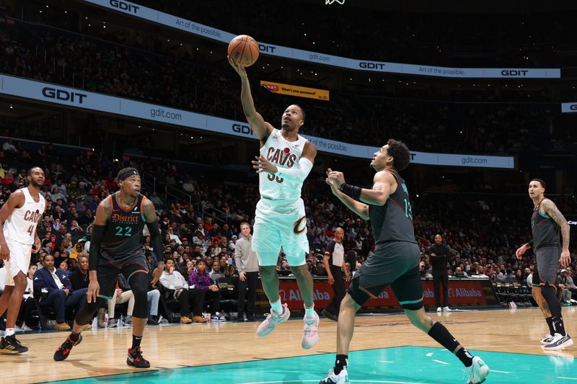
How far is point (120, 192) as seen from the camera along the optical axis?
6.56 m

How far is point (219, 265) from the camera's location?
14914 millimetres

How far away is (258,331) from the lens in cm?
657

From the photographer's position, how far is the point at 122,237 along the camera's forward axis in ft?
21.5

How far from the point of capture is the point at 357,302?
5336 mm

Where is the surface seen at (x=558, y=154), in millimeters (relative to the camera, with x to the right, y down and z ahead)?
(17993, -2498, 40344)

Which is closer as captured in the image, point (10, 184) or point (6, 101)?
point (10, 184)

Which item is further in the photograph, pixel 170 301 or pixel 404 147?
pixel 170 301

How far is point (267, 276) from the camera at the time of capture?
6508mm

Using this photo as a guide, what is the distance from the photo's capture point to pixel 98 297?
644 cm

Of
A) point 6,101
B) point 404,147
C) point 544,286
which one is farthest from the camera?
point 6,101

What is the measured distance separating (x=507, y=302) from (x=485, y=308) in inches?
93.0

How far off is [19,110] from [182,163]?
25.1 ft

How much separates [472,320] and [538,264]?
221 inches

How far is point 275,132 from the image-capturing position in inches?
254

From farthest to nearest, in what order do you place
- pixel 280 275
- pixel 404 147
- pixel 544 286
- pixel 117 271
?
pixel 280 275, pixel 544 286, pixel 117 271, pixel 404 147

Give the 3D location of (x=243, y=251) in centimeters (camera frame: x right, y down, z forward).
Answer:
(-100, 131, 1341)

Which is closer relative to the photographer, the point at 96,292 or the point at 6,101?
the point at 96,292

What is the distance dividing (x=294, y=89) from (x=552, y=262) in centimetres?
2779

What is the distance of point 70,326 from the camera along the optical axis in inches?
447

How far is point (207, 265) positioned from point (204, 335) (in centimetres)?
558

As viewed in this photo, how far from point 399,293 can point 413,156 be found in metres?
31.8

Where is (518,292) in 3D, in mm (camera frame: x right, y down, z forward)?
(8930, 3885, 23469)
